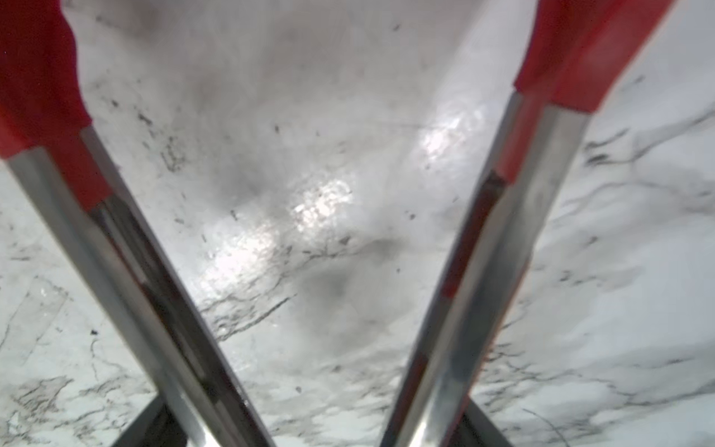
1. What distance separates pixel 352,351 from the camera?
~14.9 cm
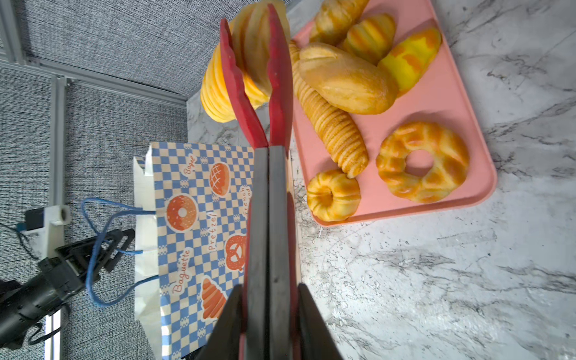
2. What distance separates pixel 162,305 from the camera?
~27.3 cm
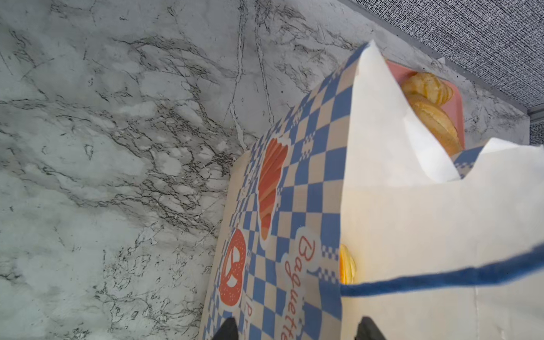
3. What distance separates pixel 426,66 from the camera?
~50.8 cm
